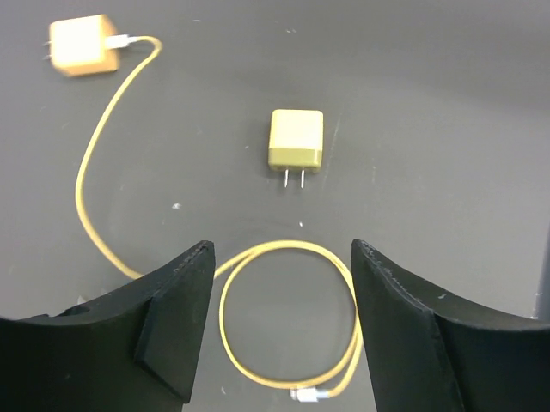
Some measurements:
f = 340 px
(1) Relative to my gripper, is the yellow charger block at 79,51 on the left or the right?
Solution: Left.
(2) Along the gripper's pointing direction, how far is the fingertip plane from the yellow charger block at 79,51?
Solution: About 194 millimetres.
